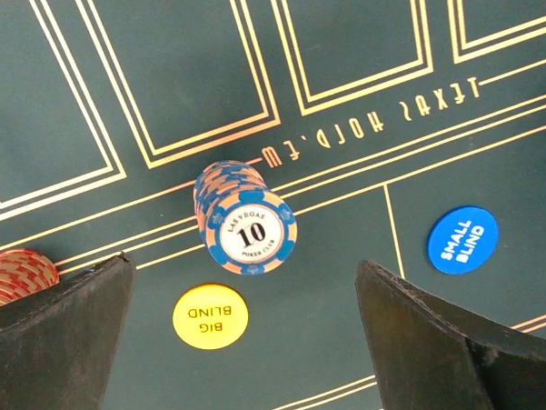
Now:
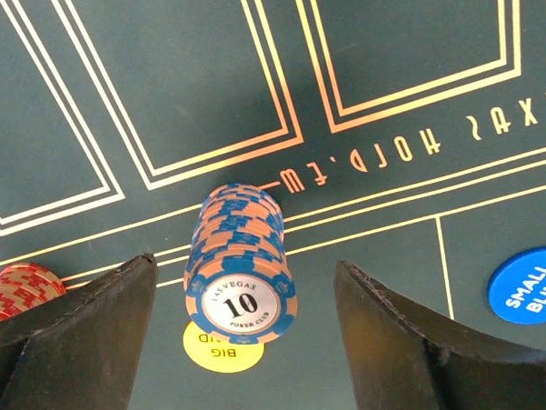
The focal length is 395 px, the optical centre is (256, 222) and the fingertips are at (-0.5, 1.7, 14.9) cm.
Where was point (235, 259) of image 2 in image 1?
[249, 192]
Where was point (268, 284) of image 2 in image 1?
[274, 212]
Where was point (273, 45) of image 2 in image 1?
[256, 40]
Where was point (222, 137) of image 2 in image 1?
[214, 120]
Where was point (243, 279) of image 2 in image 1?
[255, 209]
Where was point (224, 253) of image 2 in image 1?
[239, 189]
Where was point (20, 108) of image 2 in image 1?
[34, 94]
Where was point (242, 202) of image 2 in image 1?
[237, 167]
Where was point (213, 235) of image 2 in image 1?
[222, 184]
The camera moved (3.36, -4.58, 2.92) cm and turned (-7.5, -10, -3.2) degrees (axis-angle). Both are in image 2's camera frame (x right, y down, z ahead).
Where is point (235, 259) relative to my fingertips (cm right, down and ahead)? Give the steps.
In image 1: (249, 192)
Lens distortion: small
Corrected for the turn = (249, 192) rotated by (7.5, 10, 3.2) degrees = (322, 140)
Disparity in y = 140 - 259 = -119 px
Pixels from centre = 140 - 222 = -82 px
Depth = (focal length * move down - pixels from centre * move ahead) / disparity = (395 * (-4.58) - (-82) * 2.92) / (-119) = (-1809.1 - (-239.44)) / (-119) = -1569.66 / (-119) = 13.2 cm
Right of the camera = (x - centre x) * depth / focal length = (235 - 256) * 13.2 / 395 = -0.7 cm
Down from the camera = (y - centre y) * depth / focal length = (259 - 222) * 13.2 / 395 = 1.2 cm
From the fingertips = (right, down, depth) - fingertips = (-0.7, 1.2, 13.2) - (-0.5, 1.7, 14.9) = (-0.2, -0.5, -1.7) cm
If I closed now, would that point be between the fingertips? maybe
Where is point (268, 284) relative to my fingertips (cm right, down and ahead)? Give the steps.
In image 1: (274, 212)
Lens distortion: small
Corrected for the turn = (274, 212) rotated by (7.5, 10, 3.2) degrees = (347, 162)
Disparity in y = 162 - 284 = -122 px
Pixels from centre = 162 - 222 = -60 px
Depth = (focal length * move down - pixels from centre * move ahead) / disparity = (395 * (-4.58) - (-60) * 2.92) / (-122) = (-1809.1 - (-175.2)) / (-122) = -1633.9 / (-122) = 13.4 cm
Right of the camera = (x - centre x) * depth / focal length = (268 - 256) * 13.4 / 395 = 0.4 cm
Down from the camera = (y - centre y) * depth / focal length = (284 - 222) * 13.4 / 395 = 2.1 cm
From the fingertips = (right, down, depth) - fingertips = (0.4, 2.1, 13.4) - (-0.5, 1.7, 14.9) = (0.9, 0.4, -1.5) cm
If I closed now, would that point be between the fingertips? yes
